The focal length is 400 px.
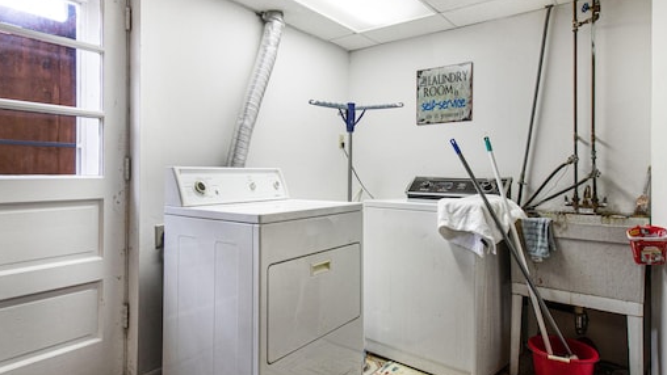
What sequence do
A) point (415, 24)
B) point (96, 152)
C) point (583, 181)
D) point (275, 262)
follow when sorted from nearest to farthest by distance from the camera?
point (275, 262) → point (96, 152) → point (583, 181) → point (415, 24)

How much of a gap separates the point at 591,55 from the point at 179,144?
2.51m

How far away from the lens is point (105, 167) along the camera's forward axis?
78.9 inches

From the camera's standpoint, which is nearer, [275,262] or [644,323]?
[275,262]

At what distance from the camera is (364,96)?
3.45 metres

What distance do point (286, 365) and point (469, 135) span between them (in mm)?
2029

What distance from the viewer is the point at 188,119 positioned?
2262 millimetres

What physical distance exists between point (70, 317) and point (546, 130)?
9.62ft

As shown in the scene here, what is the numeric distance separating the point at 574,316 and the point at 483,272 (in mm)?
862

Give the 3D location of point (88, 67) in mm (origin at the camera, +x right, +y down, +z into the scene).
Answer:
(-1225, -599, 1998)

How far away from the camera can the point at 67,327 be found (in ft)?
6.18

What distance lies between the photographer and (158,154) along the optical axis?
212cm

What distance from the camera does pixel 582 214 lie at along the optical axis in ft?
7.98

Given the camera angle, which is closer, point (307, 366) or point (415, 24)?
point (307, 366)

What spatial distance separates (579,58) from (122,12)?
265 cm

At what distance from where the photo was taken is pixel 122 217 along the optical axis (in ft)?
6.80

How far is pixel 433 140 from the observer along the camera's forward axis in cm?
307

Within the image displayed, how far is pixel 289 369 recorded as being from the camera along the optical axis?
5.76ft

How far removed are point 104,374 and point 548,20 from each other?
3.30m

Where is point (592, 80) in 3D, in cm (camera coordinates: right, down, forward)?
(157, -65, 246)

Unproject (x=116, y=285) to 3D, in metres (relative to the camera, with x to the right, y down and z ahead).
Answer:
(-1.13, 0.51, 2.06)

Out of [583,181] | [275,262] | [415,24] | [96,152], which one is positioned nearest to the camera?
[275,262]
